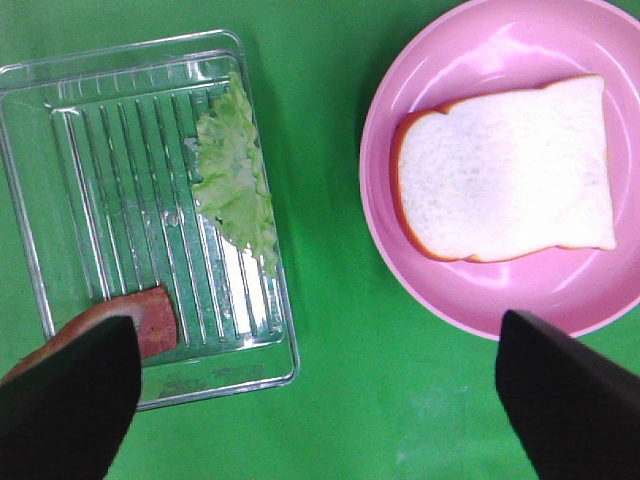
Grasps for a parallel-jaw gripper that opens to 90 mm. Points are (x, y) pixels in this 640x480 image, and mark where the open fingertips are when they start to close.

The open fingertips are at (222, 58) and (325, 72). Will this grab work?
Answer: No

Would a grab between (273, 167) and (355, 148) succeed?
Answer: No

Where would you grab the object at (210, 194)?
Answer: [[214, 122], [302, 179]]

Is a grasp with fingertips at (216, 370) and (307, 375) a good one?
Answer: No

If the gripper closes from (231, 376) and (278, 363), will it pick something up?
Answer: No

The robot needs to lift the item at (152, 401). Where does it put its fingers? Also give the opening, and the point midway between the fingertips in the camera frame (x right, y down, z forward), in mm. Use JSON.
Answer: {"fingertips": [[218, 342], [230, 400]], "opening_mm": 38, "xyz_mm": [-58, 96, 308]}

